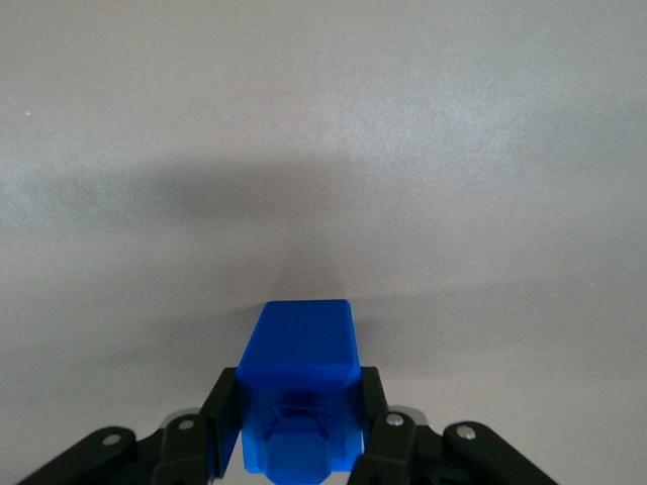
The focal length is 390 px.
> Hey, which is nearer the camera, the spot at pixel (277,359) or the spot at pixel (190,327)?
The spot at pixel (277,359)
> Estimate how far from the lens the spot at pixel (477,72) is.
0.190 meters
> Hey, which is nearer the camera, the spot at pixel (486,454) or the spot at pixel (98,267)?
The spot at pixel (486,454)
